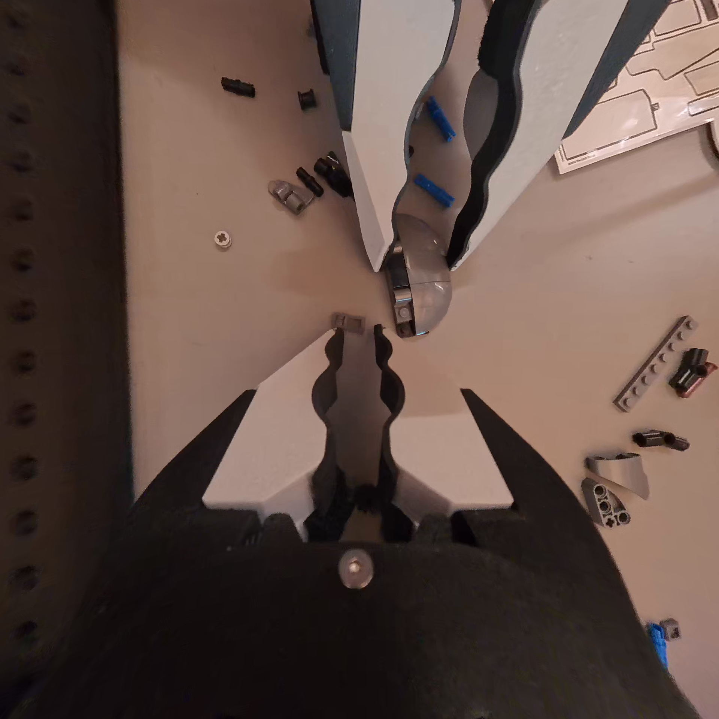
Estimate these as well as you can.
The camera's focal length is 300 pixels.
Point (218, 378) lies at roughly 15cm from the camera.
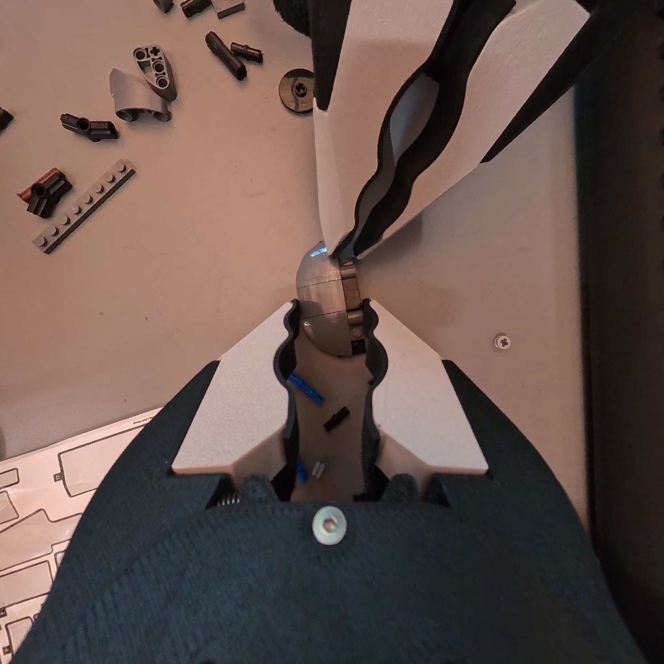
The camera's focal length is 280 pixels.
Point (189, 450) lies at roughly 7cm from the camera.
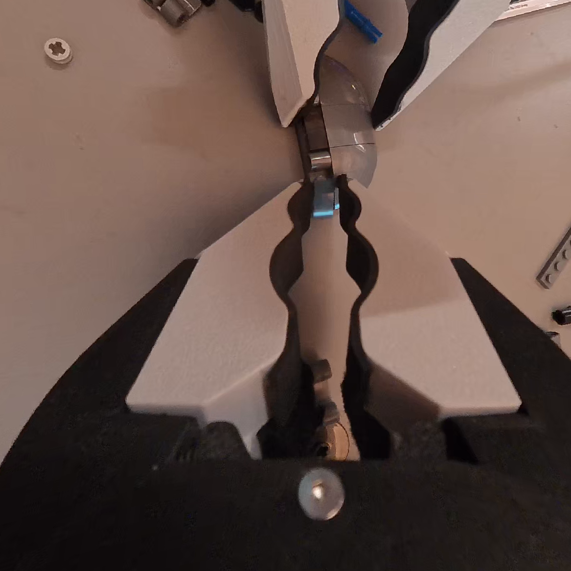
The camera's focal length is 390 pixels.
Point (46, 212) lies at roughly 14cm from the camera.
